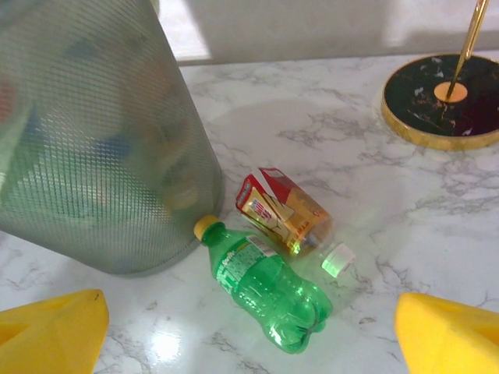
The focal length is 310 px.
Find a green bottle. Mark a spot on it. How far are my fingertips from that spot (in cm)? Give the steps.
Where the fingertips would meet: pixel (251, 307), depth ≈ 9.3 cm
Green bottle: pixel (291, 309), depth ≈ 25.2 cm
Ahead = object depth - fingertip depth = 25.2 - 9.3 = 15.9 cm
Right of the fingertips ≈ 3.4 cm
Down from the fingertips ≈ 6.3 cm
Distance = √(ahead² + right² + down²) = √(15.9² + 3.4² + 6.3²) = 17.4 cm
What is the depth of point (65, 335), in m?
0.075
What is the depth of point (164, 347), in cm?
31.2
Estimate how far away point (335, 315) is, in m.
0.289
